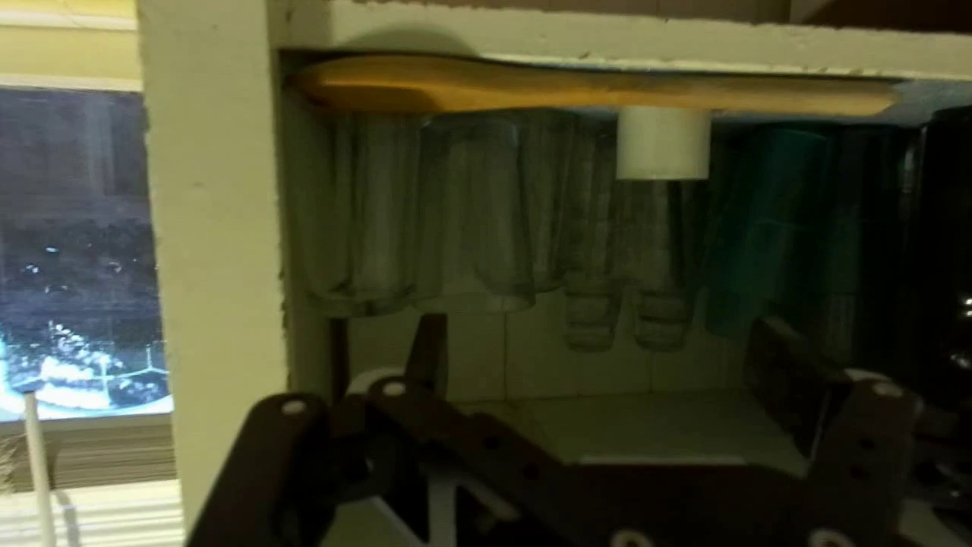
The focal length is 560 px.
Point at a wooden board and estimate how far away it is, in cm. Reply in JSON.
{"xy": [486, 87], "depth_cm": 25.3}
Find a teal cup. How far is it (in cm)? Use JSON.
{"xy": [782, 221], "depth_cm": 46.5}
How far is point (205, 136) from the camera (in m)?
0.20
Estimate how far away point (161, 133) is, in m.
0.20
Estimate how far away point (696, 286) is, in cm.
56.6
